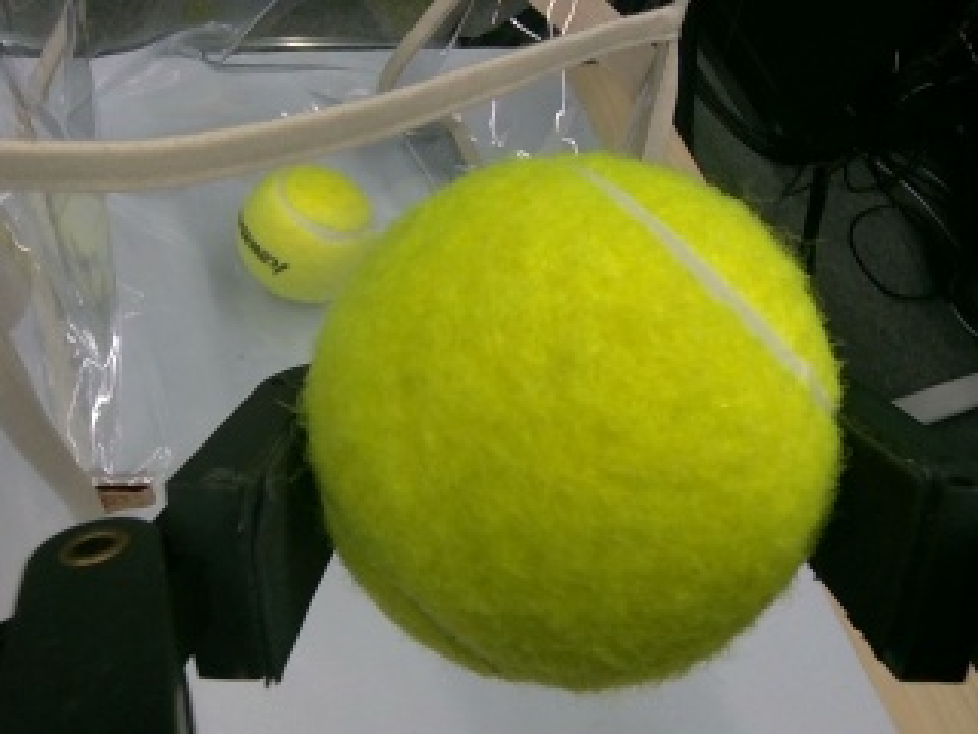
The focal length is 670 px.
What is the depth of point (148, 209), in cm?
34.9
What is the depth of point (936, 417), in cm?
134.0
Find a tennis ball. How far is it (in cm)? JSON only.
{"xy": [569, 389], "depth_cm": 6.3}
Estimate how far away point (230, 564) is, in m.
0.068
